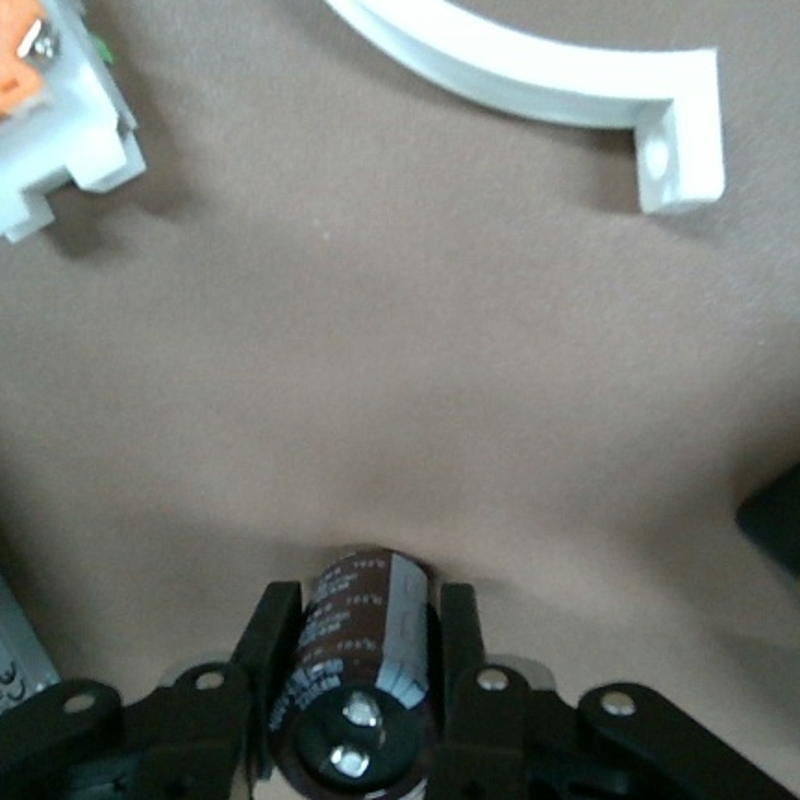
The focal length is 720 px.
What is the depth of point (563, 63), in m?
0.122
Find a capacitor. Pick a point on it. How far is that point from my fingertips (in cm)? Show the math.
Where the fingertips would meet: at (368, 651), depth ≈ 16.4 cm
Capacitor: at (352, 725), depth ≈ 12.0 cm
Forward = object depth − fingertip depth = 12.0 − 16.4 = -4.4 cm
Right of the fingertips ≈ 0.0 cm
Down from the fingertips ≈ -0.4 cm
Straight-line distance = √(forward² + right² + down²) = √((-4.4)² + 0.0² + (-0.4)²) = 4.4 cm
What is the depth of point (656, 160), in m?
0.134
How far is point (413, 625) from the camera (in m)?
0.137
